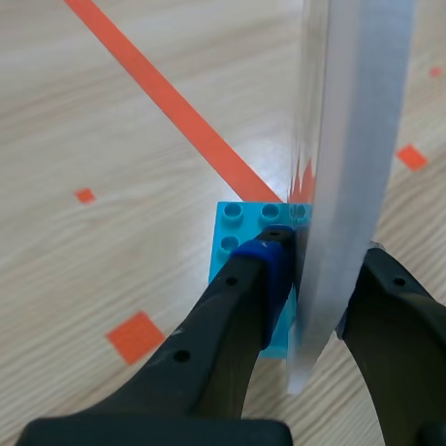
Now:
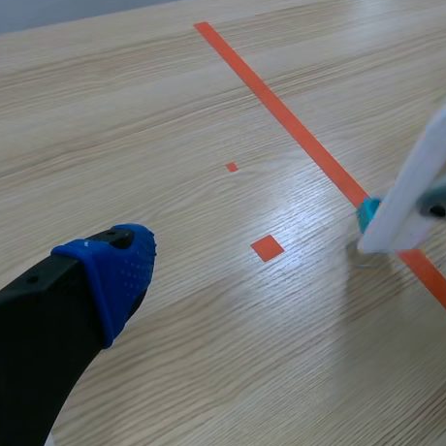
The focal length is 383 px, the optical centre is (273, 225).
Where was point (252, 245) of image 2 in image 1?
[109, 333]
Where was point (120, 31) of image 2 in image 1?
out of view
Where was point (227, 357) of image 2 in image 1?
out of view
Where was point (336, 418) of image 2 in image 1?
out of view
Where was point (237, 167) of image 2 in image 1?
[93, 195]
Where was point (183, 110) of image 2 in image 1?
[13, 107]
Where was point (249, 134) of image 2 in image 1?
[118, 139]
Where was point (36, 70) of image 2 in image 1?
out of view
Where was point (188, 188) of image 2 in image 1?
[5, 240]
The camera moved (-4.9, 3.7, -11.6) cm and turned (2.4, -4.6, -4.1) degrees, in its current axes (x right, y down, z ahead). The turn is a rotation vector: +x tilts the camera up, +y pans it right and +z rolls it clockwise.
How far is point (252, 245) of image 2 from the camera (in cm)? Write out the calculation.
Match in image 1: (109, 333)
Lens distortion: small
With the camera's turn undone = (109, 333) rotated by (-2.4, 4.6, 4.1) degrees = (135, 336)
Parallax in x = 135 − 252 = -117 px
Pixels from centre = 135 − 273 = -138 px
Depth = (focal length × move right − pixels from centre × move ahead) ÷ parallax = (383 × (-4.9) − (-138) × (-11.6)) ÷ (-117) = (-1876.7 − 1600.8) ÷ (-117) = -3477.5 ÷ (-117) = 29.7 cm
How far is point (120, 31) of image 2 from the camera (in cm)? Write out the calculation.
Match in image 1: out of view, so can't triangulate
Estimated depth ≈ 41.2 cm
